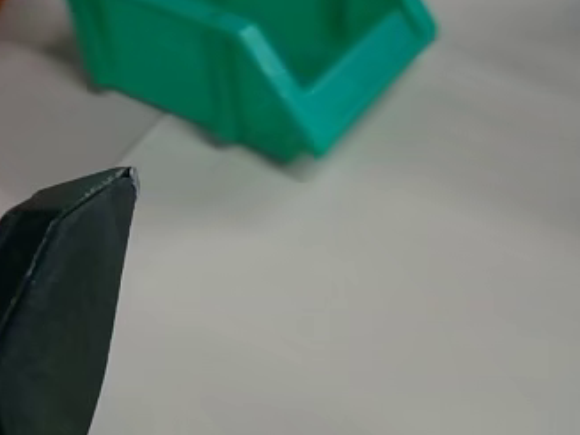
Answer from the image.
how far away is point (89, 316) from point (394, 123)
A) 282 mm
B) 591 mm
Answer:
A
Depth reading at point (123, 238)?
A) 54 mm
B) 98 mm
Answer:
B
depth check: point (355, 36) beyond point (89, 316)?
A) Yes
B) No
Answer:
A
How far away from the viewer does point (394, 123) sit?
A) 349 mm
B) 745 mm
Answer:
A
